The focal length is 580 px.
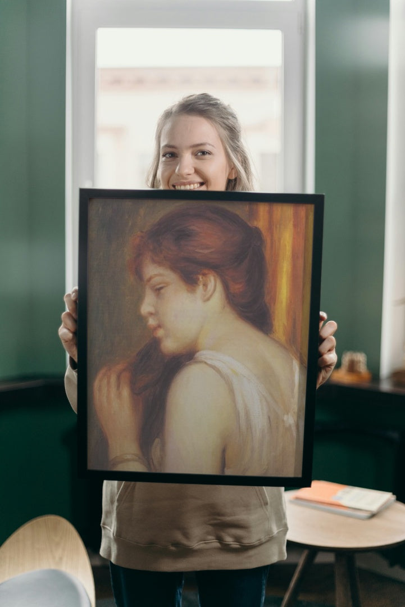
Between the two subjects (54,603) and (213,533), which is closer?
(54,603)

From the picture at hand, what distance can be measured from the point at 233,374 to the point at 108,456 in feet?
0.81

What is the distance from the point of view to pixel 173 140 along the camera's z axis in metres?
1.11

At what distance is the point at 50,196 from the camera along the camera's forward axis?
2.49m

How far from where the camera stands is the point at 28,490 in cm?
246

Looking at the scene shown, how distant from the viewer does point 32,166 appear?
2492mm

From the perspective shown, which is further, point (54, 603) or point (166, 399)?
point (166, 399)

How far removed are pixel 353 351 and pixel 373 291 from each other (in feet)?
0.93

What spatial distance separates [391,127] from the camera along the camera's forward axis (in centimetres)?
248

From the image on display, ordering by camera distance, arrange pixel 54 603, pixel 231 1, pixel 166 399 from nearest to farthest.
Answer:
pixel 54 603 → pixel 166 399 → pixel 231 1

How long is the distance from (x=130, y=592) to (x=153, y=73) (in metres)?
2.14

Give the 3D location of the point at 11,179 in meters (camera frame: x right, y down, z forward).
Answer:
(-0.80, -0.52, 2.43)

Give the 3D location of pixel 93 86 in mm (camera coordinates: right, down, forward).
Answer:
(-473, -941, 2527)

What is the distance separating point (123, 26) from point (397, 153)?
1.30 meters

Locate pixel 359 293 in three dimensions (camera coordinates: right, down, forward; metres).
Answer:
(0.69, -0.05, 2.57)

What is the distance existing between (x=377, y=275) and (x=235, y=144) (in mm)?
1537

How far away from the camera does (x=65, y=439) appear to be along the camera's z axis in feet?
8.03

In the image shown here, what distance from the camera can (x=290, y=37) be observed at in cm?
251

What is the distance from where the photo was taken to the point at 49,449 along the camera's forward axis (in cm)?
249

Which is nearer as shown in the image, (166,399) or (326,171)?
(166,399)

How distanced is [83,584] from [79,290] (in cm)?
44

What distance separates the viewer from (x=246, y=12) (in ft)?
8.21

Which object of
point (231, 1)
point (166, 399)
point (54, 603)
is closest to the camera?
point (54, 603)
